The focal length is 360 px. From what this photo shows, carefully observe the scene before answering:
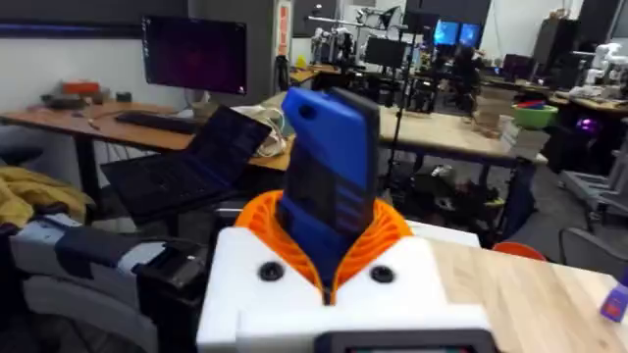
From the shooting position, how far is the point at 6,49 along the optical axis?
156.5 cm

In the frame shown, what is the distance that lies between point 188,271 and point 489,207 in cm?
237.1

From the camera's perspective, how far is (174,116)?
5.778 feet

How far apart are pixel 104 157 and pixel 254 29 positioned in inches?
59.55

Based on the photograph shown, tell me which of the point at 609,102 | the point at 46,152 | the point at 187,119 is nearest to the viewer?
the point at 187,119

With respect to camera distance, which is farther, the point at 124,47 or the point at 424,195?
the point at 424,195

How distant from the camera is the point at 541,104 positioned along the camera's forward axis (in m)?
1.957

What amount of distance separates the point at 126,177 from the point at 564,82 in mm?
4378

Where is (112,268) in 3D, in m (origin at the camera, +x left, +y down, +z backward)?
(0.214, 0.101, -0.372)

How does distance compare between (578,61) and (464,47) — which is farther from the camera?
(464,47)

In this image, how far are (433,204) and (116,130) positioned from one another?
1.984 metres

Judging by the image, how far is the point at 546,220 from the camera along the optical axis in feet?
5.268

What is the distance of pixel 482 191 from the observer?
98.48 inches

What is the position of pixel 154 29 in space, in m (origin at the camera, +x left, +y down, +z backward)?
(0.810, -0.700, -1.771)

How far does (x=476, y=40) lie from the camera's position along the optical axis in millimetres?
5249

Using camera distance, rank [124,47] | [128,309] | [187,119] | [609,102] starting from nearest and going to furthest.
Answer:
[128,309], [187,119], [124,47], [609,102]

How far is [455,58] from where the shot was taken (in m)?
4.766

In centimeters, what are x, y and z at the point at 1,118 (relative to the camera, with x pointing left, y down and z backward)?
(136.5, -22.9, -154.4)

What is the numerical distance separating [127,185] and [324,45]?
3.753m

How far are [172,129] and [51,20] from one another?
838mm

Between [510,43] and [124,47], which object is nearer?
[124,47]

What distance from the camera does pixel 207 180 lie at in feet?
3.105

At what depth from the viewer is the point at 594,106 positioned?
306.8cm
